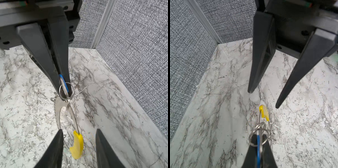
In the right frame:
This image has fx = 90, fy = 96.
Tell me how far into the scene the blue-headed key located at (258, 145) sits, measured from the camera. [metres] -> ~0.074 metres.
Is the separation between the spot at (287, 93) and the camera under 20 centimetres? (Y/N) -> Y.
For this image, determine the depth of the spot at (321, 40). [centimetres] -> ~7.7 centimetres.
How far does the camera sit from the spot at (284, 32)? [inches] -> ~4.1 inches.
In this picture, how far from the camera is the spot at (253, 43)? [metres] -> ~0.100 metres.
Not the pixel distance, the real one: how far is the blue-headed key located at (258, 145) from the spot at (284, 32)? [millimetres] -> ~109 millimetres.
